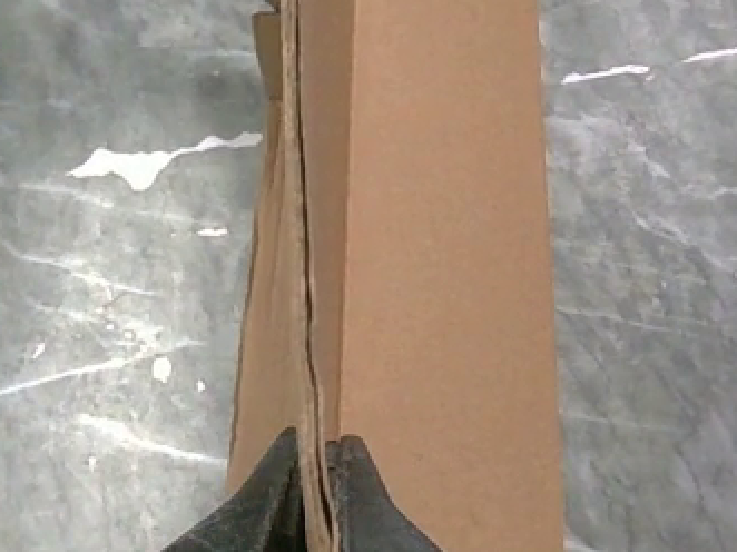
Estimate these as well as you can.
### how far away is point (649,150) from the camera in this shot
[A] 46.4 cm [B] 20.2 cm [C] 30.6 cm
C

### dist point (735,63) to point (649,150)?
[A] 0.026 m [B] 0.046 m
B

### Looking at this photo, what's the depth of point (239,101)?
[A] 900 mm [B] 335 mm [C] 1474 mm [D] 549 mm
B

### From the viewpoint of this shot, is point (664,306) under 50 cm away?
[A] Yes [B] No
A

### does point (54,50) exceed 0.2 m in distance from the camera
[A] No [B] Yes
B

